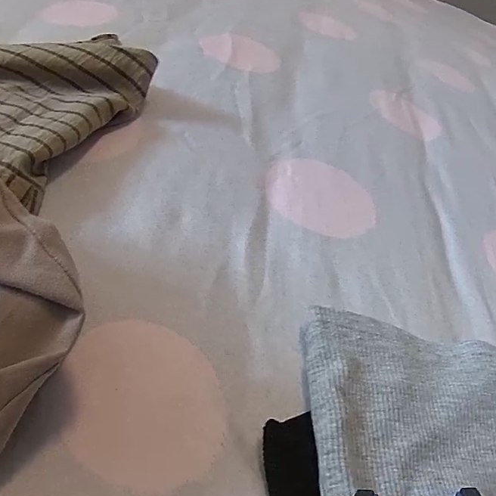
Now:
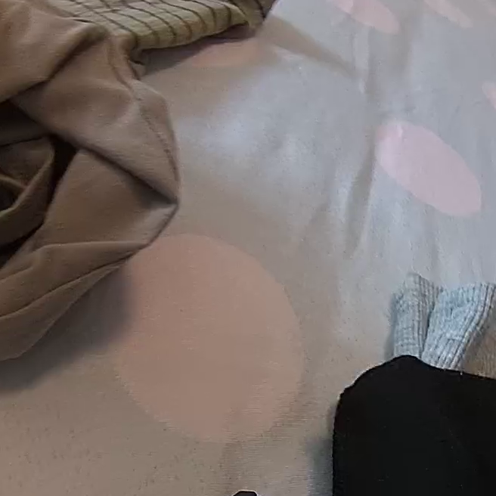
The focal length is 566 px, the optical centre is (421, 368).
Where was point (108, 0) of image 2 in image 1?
[1, 123]
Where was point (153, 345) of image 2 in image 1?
[99, 424]
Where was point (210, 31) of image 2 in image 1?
[97, 126]
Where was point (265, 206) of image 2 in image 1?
[172, 278]
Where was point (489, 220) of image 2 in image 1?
[386, 231]
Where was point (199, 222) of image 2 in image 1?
[118, 309]
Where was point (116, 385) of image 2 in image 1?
[76, 464]
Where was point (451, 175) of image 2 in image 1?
[343, 198]
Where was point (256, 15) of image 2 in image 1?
[137, 96]
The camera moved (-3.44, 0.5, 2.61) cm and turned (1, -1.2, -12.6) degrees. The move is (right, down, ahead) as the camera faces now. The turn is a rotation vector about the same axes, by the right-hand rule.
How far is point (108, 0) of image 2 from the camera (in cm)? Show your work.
Same point in image 1: (1, 123)
Lens distortion: too large to triangulate
Depth by eye ≈ 19.1 cm
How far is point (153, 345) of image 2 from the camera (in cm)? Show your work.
Same point in image 1: (99, 424)
Lens distortion: too large to triangulate
Depth by eye ≈ 15.6 cm
